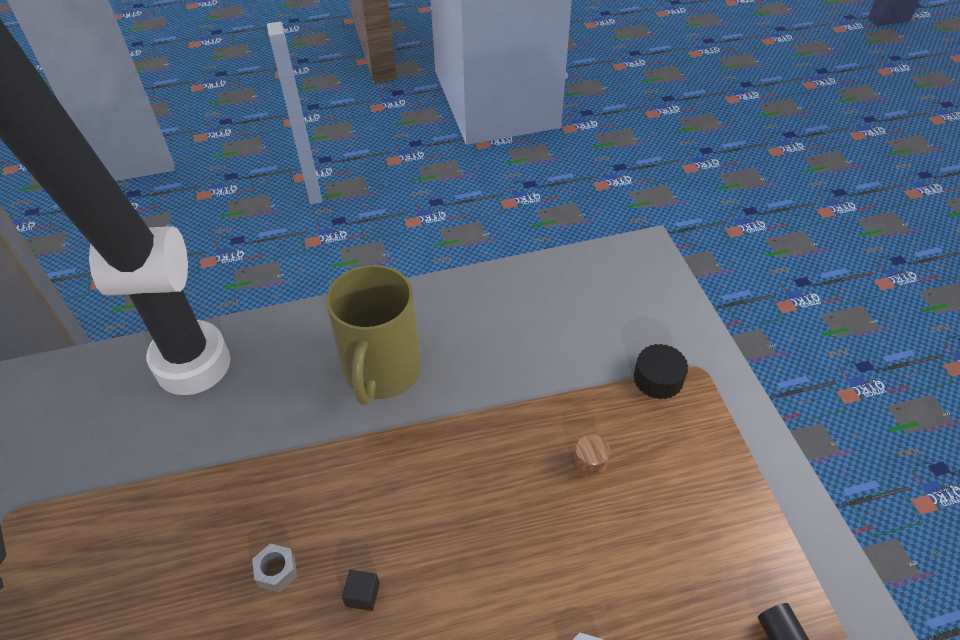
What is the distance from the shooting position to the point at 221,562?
66.0 centimetres

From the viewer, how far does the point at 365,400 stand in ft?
2.331

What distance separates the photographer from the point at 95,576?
25.72 inches

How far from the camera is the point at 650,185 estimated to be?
2346mm

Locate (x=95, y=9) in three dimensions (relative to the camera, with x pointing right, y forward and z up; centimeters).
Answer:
(-99.8, 199.4, 80.6)

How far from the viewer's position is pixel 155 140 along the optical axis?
2319 millimetres

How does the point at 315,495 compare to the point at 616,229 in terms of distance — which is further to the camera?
the point at 616,229

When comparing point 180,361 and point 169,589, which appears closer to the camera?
point 169,589

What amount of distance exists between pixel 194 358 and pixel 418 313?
233 mm

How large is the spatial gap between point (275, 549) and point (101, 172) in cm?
33.0

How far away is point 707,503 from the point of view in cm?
68.8

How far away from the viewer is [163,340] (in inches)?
28.61

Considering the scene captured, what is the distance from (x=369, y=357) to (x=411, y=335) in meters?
0.045

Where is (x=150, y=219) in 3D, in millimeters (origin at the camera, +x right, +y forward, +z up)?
(-977, 2279, 298)

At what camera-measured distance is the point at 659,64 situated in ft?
9.067

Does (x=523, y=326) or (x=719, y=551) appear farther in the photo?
(x=523, y=326)

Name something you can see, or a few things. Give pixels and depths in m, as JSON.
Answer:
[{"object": "nut", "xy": [266, 560], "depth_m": 0.651}, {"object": "mug", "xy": [378, 344], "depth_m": 0.700}]

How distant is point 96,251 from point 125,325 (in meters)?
1.504
